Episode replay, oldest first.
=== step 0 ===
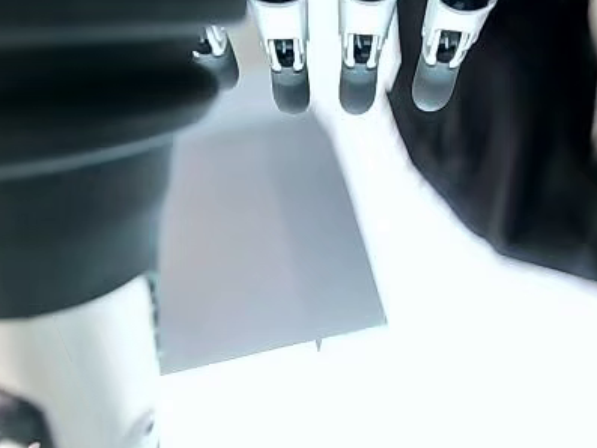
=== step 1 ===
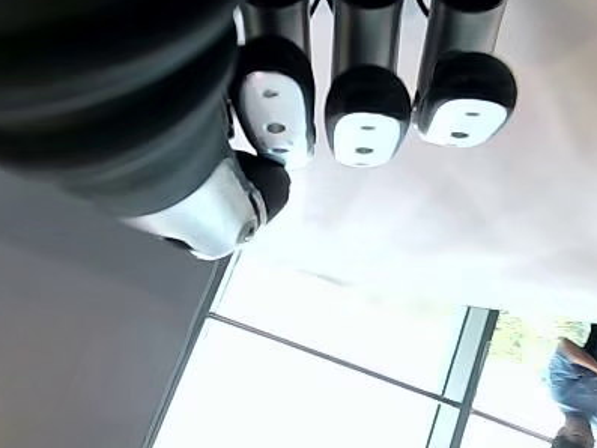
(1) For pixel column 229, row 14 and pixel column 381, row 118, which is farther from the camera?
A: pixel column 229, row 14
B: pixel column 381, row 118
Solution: B
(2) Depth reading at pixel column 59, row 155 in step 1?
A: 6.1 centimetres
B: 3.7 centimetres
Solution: A
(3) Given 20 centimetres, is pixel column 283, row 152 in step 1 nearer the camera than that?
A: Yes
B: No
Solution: A
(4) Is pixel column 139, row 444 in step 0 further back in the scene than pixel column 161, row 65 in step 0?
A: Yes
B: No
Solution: A
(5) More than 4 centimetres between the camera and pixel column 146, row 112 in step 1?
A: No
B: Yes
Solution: B
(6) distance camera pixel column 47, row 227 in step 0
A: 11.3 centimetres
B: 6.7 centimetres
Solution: B
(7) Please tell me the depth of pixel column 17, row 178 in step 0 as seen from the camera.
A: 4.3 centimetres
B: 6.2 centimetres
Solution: B
